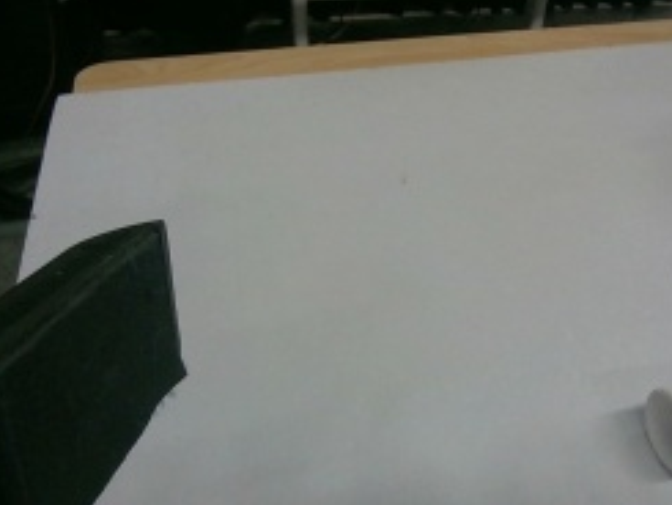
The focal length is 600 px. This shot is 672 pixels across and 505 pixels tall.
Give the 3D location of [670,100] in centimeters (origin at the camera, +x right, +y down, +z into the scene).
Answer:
(22.9, -10.4, 37.9)

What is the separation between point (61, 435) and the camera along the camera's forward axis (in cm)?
6.9

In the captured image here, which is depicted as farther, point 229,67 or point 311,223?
point 229,67

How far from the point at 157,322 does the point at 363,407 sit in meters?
0.132

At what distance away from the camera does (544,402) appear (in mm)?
203

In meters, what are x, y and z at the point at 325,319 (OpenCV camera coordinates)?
(-0.004, 0.026, 0.236)

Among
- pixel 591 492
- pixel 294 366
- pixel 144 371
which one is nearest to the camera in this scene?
pixel 144 371

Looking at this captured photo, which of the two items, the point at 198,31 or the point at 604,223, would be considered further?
the point at 198,31

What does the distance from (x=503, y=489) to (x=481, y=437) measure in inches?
0.73

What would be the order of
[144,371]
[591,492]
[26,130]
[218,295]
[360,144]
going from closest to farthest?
[144,371], [591,492], [218,295], [360,144], [26,130]

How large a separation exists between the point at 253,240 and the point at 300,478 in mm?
117

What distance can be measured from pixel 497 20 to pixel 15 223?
158.1 centimetres

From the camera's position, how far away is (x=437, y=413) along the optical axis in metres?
0.202

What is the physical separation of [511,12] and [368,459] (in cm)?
204.4

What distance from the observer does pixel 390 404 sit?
206mm

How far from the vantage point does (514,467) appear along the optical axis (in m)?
0.185

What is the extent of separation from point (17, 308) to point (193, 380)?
154 mm

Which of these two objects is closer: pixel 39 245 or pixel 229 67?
pixel 39 245

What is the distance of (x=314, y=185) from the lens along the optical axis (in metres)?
0.307

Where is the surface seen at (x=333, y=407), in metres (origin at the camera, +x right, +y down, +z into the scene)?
(0.000, 0.052, 0.206)

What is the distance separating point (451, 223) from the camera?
279mm

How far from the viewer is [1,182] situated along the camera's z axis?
139.3 centimetres

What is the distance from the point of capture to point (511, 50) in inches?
19.31
